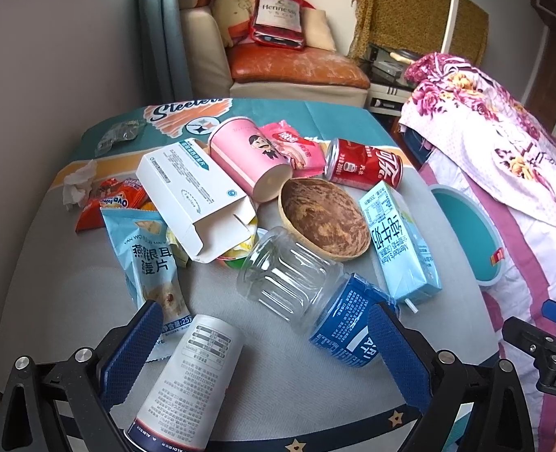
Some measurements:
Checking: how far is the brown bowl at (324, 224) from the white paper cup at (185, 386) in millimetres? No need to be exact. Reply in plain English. Around 212 millimeters, point to point.
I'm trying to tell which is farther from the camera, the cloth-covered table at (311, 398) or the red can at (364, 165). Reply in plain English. The red can, I'd say.
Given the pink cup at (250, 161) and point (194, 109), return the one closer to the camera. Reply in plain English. The pink cup at (250, 161) is closer to the camera.
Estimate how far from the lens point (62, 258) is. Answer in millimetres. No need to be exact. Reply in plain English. Somewhere near 211 millimeters.
